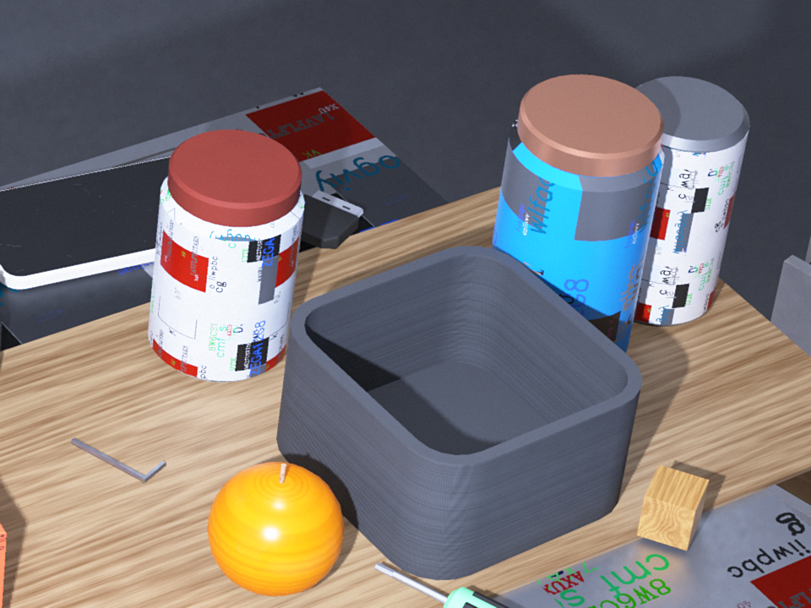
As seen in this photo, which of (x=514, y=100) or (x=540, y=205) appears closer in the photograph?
(x=540, y=205)

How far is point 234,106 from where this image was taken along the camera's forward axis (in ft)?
11.260

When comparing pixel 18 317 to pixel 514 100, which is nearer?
pixel 18 317

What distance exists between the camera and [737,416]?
1.899 metres

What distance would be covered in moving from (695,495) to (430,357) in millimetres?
171

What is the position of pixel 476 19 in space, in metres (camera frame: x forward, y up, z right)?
(3.597, 0.279, 0.069)

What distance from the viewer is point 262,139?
1.848 metres

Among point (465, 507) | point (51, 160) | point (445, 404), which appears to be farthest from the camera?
point (51, 160)

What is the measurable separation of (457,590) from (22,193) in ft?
1.256

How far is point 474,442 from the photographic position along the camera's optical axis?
1.853 meters

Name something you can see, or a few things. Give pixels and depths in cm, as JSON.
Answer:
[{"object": "jar", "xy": [583, 194], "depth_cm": 182.5}, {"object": "bin", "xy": [457, 393], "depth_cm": 188.4}]

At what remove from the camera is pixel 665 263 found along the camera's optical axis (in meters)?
1.922

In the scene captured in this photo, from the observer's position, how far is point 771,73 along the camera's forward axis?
3582 millimetres

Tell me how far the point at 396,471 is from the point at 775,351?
0.287 m

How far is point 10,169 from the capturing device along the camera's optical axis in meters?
3.314

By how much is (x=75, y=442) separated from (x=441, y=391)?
19.5 centimetres

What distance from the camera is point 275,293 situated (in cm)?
184.4

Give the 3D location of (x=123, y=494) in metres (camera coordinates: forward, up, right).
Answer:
(1.796, -0.093, -0.138)
